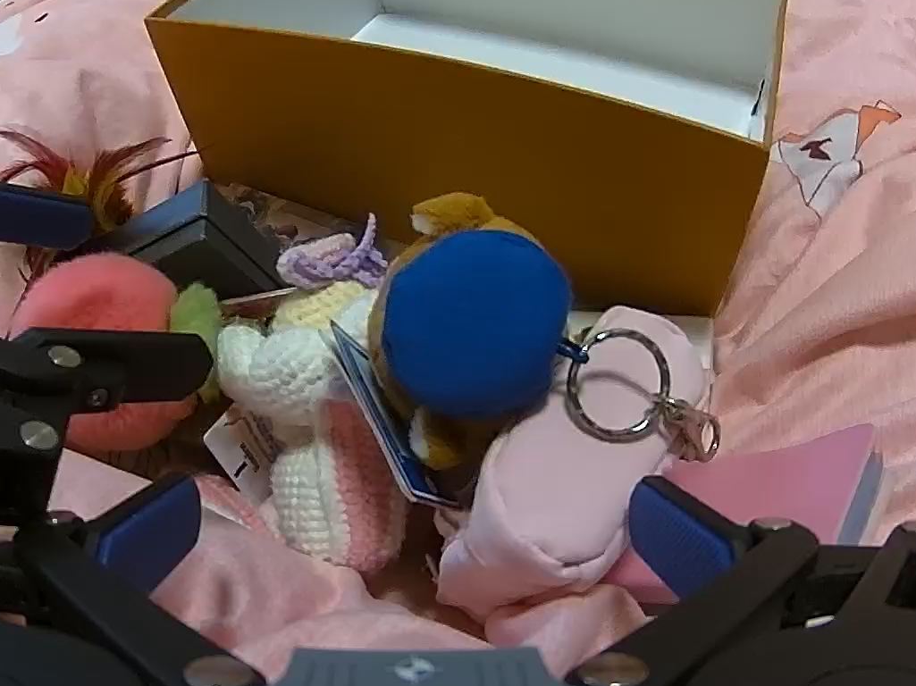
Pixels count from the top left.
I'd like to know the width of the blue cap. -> 1.7 inches
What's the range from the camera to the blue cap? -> 6.3 inches
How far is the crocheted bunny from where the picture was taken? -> 8.9 inches
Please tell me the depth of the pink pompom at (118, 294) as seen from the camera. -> 9.1 inches
